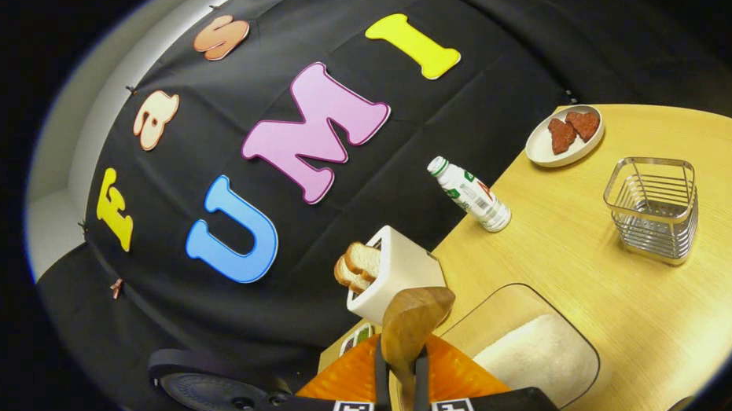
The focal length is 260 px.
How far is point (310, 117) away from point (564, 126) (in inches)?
26.27

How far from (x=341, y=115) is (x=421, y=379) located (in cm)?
71.8

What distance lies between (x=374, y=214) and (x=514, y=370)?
0.585m

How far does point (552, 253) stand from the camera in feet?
0.983

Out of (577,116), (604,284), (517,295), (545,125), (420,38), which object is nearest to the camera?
(604,284)

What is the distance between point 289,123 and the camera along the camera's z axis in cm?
68.6

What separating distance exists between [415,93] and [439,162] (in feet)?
1.211

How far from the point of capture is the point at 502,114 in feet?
2.205

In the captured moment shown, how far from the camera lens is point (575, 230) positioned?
0.922 feet

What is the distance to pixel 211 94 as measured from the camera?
66.1 cm

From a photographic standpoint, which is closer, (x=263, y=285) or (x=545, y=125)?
(x=545, y=125)

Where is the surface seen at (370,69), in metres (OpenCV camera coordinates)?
(0.000, -0.464, 0.659)

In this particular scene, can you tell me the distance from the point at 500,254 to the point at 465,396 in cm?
41.3

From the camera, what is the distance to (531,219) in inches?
15.55

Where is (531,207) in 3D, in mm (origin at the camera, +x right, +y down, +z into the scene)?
(322, -1, 418)

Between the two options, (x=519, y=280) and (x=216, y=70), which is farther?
(x=216, y=70)

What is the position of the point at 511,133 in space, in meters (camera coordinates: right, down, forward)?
(0.455, -0.273, 0.682)

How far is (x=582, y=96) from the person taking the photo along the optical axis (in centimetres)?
59.2

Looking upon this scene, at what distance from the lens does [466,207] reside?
45.0cm

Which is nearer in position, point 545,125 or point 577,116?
point 577,116

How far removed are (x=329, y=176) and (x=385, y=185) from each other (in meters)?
0.161

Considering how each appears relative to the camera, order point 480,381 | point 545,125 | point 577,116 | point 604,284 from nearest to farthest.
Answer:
point 480,381 < point 604,284 < point 577,116 < point 545,125

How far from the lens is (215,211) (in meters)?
0.709
